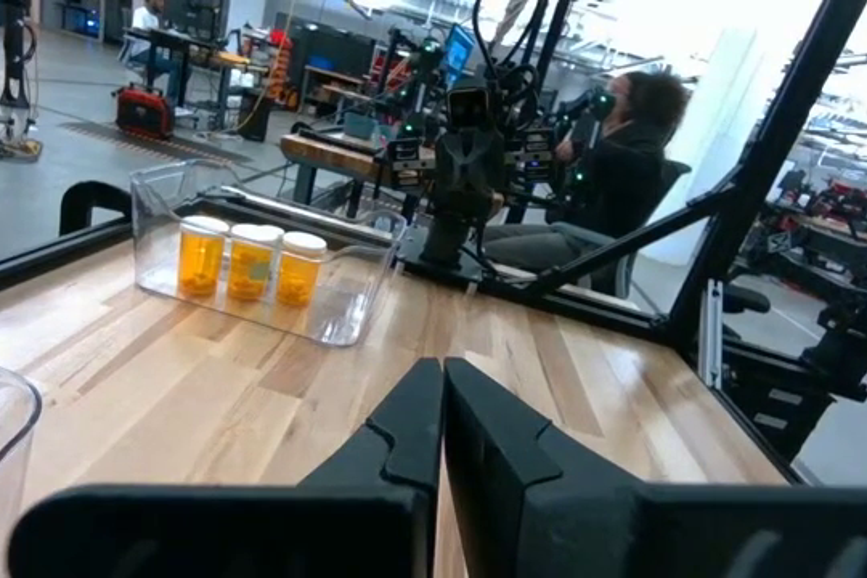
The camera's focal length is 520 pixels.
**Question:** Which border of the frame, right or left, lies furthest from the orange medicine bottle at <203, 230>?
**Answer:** right

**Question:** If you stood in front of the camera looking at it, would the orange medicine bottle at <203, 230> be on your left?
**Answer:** no

